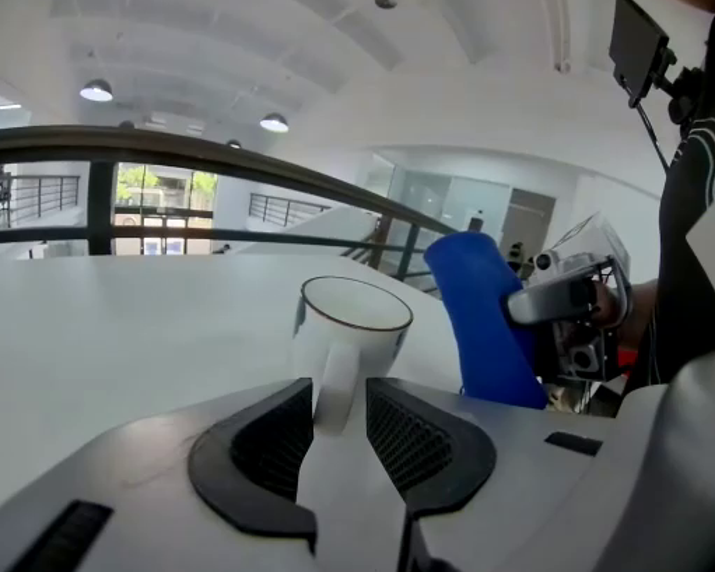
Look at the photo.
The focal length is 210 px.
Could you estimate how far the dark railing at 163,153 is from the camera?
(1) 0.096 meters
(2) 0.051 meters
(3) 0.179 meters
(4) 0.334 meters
(4) 0.334 meters
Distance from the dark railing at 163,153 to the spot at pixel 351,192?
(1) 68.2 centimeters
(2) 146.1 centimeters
(1) 68.2 centimeters
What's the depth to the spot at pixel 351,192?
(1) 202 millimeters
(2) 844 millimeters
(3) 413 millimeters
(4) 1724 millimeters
(2) 844 millimeters
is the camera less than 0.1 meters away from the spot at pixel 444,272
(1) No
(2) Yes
(1) No
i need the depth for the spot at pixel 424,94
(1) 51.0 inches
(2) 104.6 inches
(2) 104.6 inches
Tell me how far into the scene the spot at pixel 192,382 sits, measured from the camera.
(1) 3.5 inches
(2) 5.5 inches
(2) 5.5 inches
